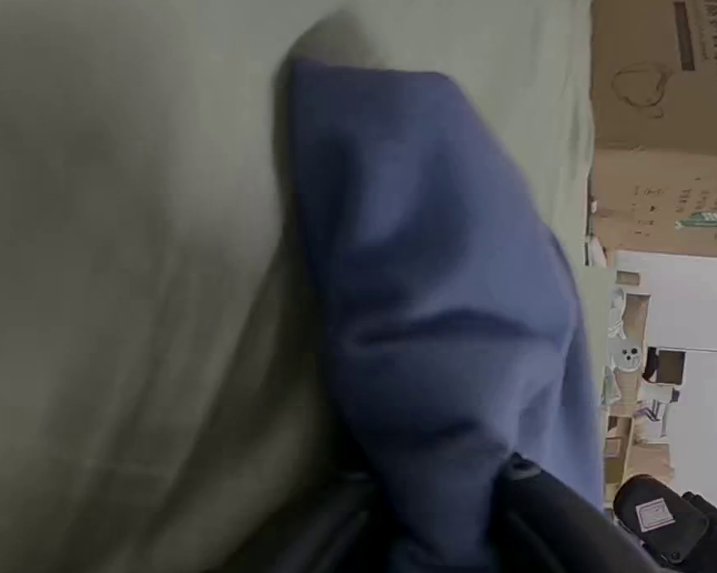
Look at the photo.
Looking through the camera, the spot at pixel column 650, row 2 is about 771 millimetres away.
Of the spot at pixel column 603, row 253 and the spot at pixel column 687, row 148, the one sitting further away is the spot at pixel column 603, row 253.
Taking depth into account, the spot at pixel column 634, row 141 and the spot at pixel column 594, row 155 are 81 millimetres apart.
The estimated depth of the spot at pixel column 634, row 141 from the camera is 726 millimetres.
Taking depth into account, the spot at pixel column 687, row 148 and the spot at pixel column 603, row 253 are 539 millimetres apart.
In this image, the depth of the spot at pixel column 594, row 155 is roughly 778 millimetres.
